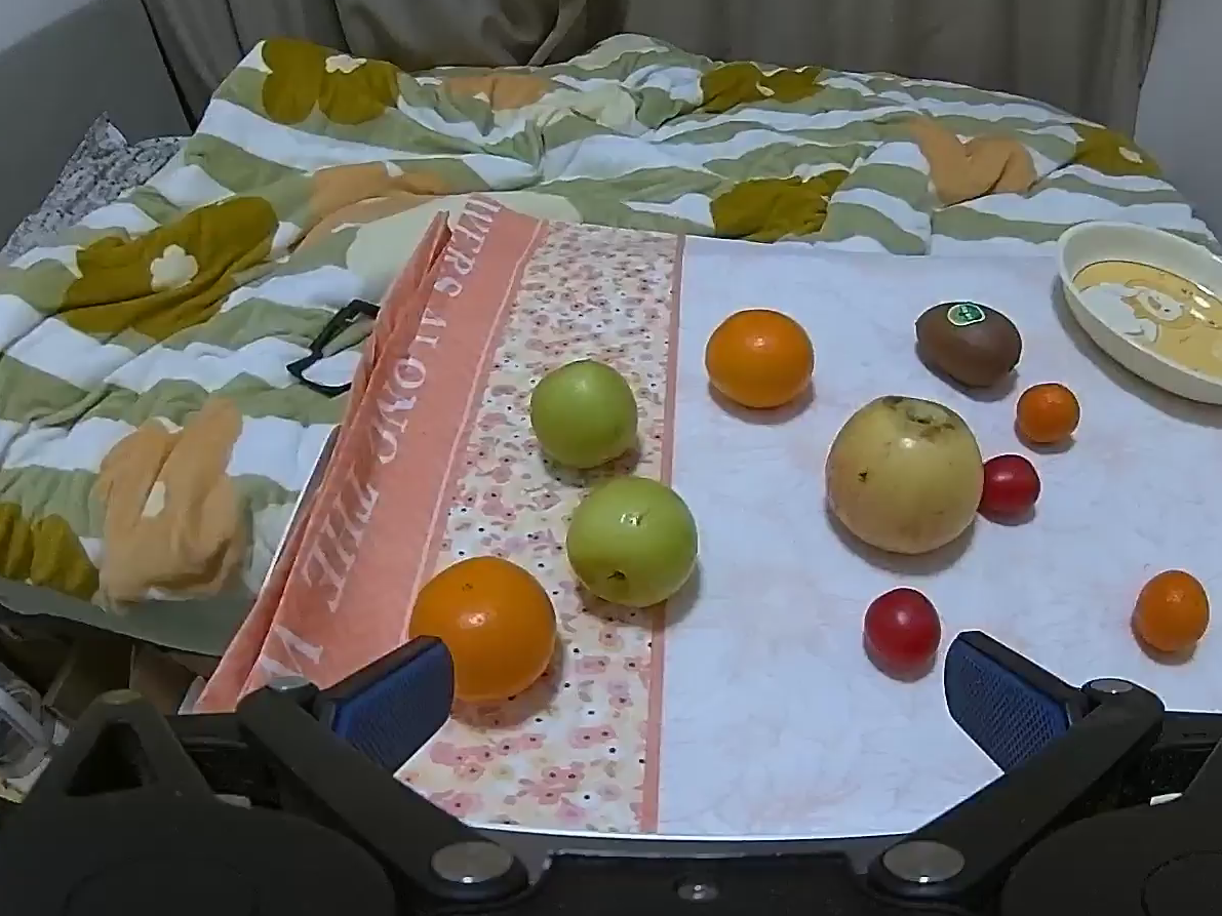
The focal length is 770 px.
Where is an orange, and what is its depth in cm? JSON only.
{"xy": [488, 611], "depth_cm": 27.5}
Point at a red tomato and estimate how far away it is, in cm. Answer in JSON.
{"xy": [899, 625], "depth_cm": 29.5}
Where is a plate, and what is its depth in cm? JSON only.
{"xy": [1178, 315], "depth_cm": 47.9}
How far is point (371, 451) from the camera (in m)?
0.377
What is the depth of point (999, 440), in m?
0.397
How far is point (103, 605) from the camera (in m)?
0.645
